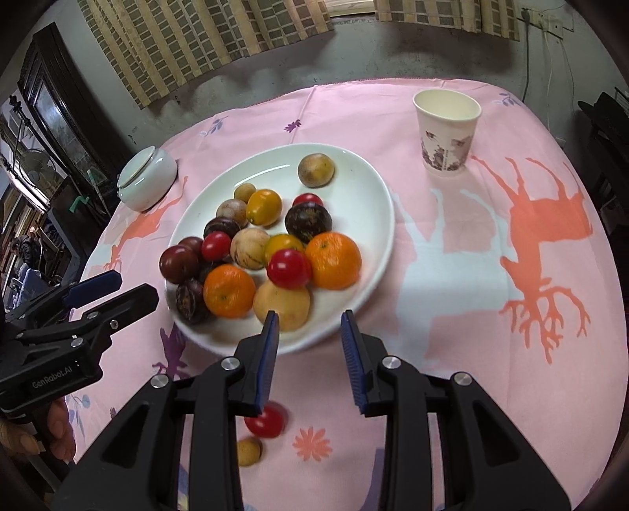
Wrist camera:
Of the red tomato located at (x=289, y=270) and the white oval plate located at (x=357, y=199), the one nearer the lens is the red tomato.
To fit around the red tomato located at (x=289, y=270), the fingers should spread 3.2 centimetres.
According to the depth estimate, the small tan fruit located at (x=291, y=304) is 17.9 centimetres from the camera.
